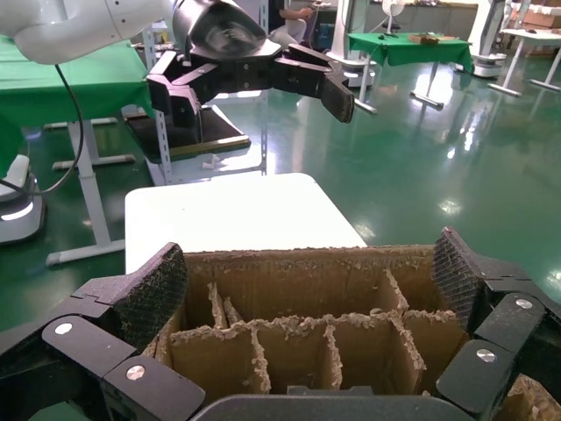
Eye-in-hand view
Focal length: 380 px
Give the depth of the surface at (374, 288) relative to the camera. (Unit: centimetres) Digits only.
53.8

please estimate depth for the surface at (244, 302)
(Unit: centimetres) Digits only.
49.6

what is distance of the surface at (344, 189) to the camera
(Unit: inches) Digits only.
100.2

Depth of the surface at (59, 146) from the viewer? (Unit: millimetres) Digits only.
2700

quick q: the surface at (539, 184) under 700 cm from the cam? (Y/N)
Y.

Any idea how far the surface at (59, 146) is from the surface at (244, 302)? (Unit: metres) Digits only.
2.737

